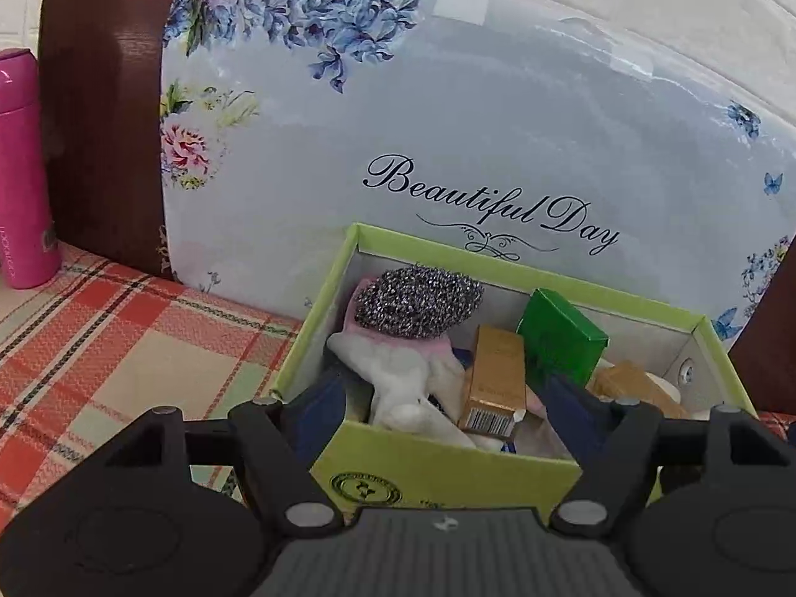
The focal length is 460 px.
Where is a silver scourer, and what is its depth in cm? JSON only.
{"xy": [411, 302], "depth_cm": 27.8}
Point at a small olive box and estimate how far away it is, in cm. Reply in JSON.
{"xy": [370, 465], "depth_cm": 19.2}
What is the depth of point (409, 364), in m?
0.242
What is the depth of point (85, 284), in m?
0.300
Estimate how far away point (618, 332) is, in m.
0.331
